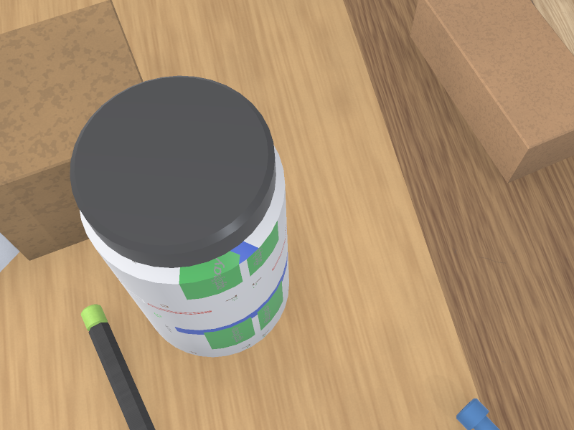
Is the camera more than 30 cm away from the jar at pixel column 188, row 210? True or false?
False

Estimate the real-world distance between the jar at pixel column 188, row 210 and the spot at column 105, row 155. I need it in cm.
3.2 cm

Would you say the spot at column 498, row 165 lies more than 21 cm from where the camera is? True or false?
True

